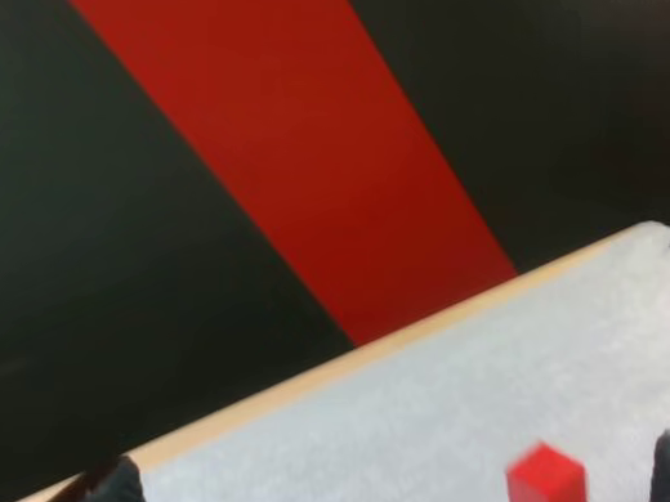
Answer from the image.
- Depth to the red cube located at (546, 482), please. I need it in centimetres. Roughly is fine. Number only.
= 52
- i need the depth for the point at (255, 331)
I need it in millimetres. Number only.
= 1154
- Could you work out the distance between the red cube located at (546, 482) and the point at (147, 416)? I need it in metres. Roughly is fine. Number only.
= 0.74
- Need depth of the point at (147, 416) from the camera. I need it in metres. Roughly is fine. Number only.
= 1.13
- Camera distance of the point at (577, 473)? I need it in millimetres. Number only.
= 525
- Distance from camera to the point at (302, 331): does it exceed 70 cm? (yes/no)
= Yes
